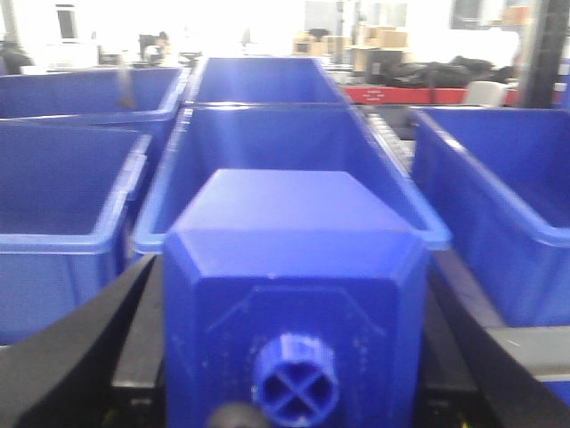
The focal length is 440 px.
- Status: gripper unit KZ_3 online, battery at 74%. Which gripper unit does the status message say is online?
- The gripper unit online is KZ_3.
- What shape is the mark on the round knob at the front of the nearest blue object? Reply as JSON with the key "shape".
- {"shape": "cross"}
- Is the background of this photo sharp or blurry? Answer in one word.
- Blurry
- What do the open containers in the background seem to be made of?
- Blue plastic
- Between the long bin near (286, 144) and pixel (508, 382), which is nearer the lens?
- pixel (508, 382)
